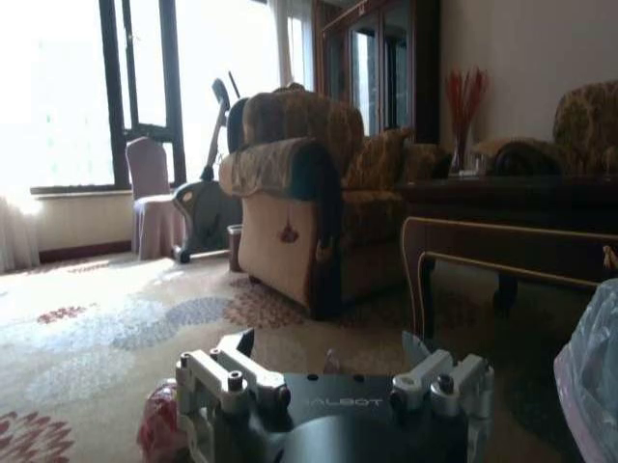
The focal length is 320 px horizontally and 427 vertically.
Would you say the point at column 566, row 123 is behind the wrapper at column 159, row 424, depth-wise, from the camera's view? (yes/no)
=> yes
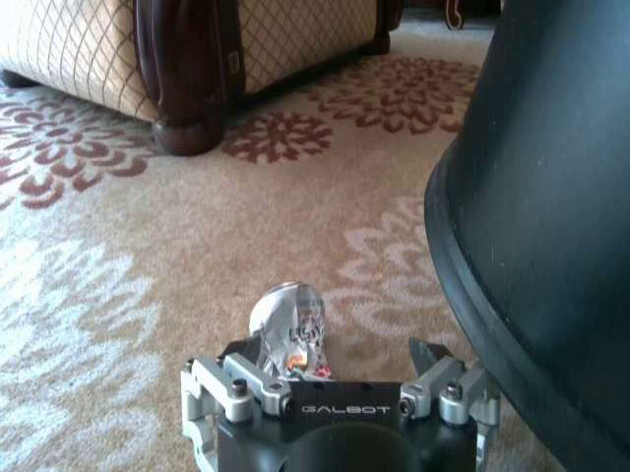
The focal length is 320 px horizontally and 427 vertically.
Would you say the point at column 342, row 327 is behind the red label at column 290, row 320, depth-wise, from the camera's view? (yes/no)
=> yes
